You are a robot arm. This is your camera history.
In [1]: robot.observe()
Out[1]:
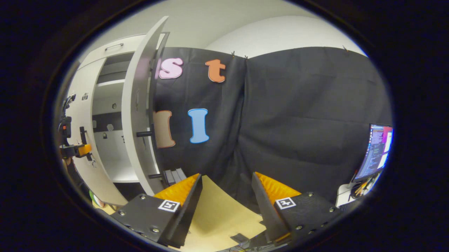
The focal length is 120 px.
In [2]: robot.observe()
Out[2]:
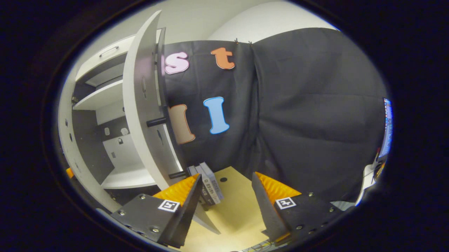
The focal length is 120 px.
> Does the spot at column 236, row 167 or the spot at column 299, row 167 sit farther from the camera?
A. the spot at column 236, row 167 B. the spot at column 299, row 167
A
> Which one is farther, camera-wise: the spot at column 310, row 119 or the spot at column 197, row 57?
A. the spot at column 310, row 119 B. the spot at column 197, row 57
B
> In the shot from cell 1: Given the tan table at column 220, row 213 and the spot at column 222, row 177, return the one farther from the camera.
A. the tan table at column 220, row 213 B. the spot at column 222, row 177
B
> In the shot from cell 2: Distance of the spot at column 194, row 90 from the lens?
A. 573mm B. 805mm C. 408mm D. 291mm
B
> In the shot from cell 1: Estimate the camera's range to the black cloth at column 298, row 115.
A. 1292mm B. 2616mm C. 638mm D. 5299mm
C
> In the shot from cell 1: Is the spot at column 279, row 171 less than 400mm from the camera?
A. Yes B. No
B
